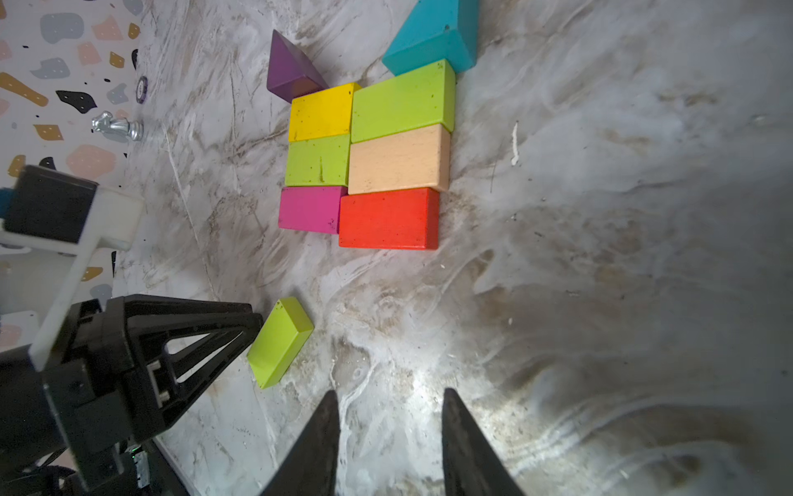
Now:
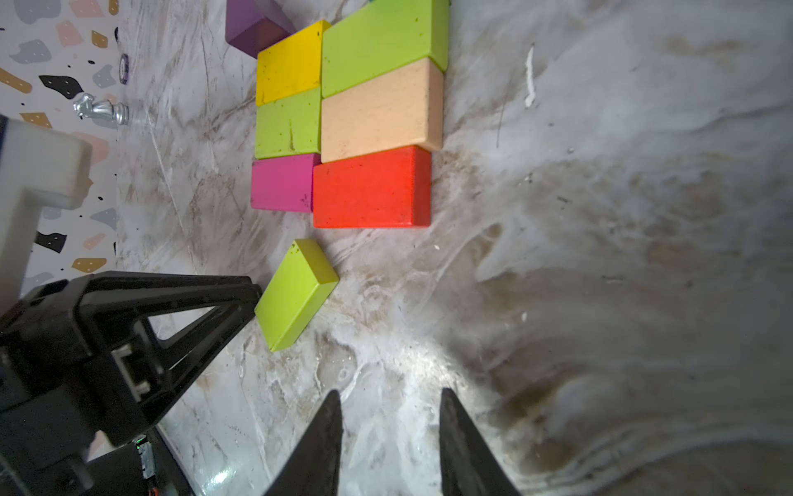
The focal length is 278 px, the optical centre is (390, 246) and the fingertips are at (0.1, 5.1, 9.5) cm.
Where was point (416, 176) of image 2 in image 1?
[429, 211]
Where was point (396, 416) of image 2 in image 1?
[405, 407]
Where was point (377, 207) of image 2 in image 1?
[396, 232]
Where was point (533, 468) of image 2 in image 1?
[517, 440]
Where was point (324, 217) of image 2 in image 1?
[349, 238]
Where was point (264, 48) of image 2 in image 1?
[299, 96]
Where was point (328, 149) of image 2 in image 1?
[354, 184]
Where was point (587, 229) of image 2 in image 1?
[555, 256]
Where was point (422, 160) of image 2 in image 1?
[434, 198]
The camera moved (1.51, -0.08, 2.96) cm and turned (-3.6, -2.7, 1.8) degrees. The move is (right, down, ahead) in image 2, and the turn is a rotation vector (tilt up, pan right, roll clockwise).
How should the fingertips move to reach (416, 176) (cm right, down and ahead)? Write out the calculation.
In image 1: (429, 211)
Lens distortion: small
Without the rotation = (429, 211) rotated by (3.6, 2.7, -1.8) degrees = (442, 191)
Disparity in x = 442 - 416 = 26 px
Pixels from centre = 442 - 390 = 52 px
Depth = (focal length · move right - pixels from centre · move ahead) / disparity = (278 · 1.51 - 52 · 2.96) / 26 = (419.78 - 153.92) / 26 = 265.86 / 26 = 10.2 cm
Right of the camera ≈ 1.0 cm
Down from the camera ≈ -2.4 cm
From the fingertips = (right, down, depth) - fingertips = (1.0, -2.4, 10.2) - (0.1, 5.1, 9.5) = (0.9, -7.5, 0.7) cm
Would closing now pinch that exact spot? no
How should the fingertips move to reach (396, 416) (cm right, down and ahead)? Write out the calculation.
In image 1: (405, 407)
Lens distortion: small
Without the rotation = (405, 407) rotated by (3.6, 2.7, -1.8) degrees = (422, 384)
Disparity in y = 384 - 416 = -32 px
Pixels from centre = 384 - 246 = 138 px
Depth = (focal length · move down - pixels from centre · move ahead) / disparity = (278 · (-0.08) - 138 · 2.96) / (-32) = (-22.24 - 408.48) / (-32) = -430.72 / (-32) = 13.5 cm
Right of the camera ≈ 0.3 cm
Down from the camera ≈ 7.8 cm
From the fingertips = (right, down, depth) - fingertips = (0.3, 7.8, 13.5) - (0.1, 5.1, 9.5) = (0.2, 2.7, 4.0) cm
Would closing now pinch that exact spot? no
